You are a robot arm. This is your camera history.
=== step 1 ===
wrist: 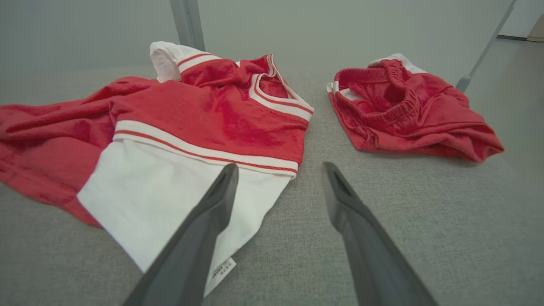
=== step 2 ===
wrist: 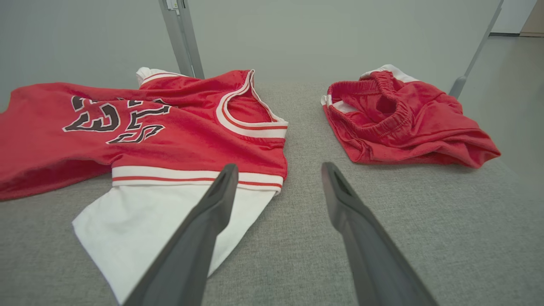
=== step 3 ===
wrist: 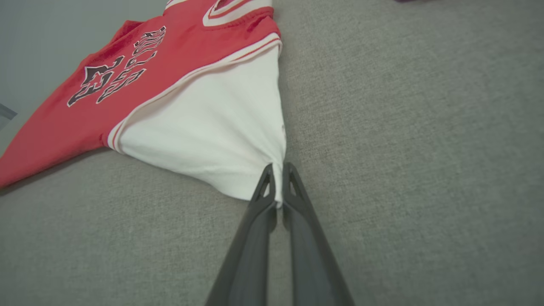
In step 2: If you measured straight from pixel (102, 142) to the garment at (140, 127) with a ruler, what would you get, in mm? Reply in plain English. Roughly 39 mm in a straight line.
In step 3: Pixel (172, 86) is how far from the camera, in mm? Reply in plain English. 170 mm or so.
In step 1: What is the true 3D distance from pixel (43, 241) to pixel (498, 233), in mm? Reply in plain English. Approximately 361 mm.
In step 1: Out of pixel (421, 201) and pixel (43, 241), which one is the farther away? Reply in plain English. Pixel (421, 201) lies farther out.
